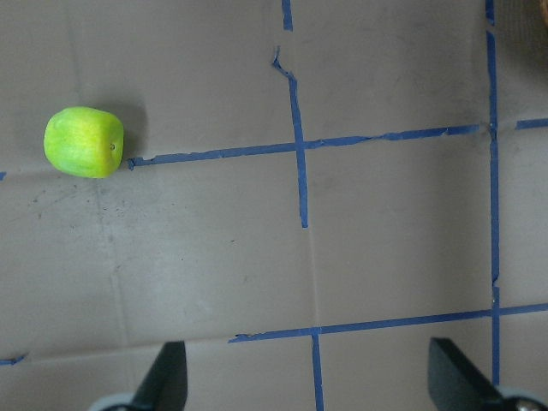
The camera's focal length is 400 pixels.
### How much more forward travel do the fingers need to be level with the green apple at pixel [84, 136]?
25.6 centimeters

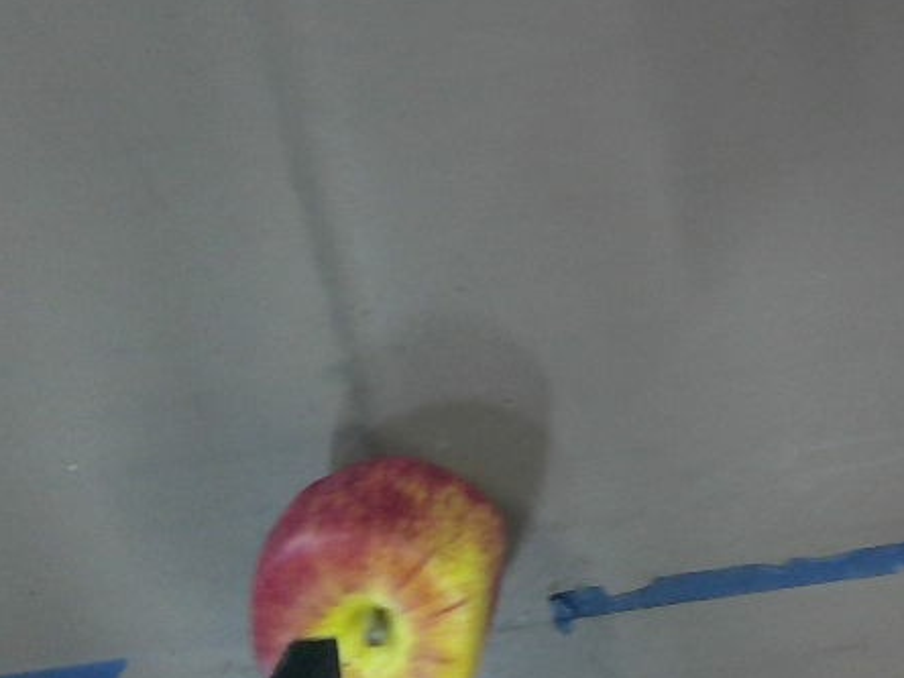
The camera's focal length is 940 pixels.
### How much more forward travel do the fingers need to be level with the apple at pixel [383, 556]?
7.9 centimeters

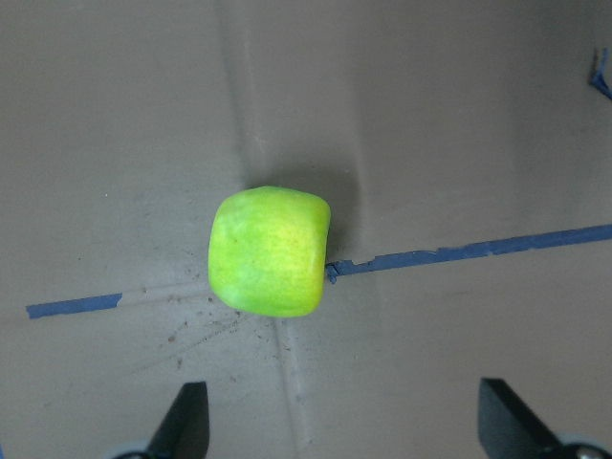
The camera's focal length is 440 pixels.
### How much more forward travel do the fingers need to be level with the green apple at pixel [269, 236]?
7.9 centimeters

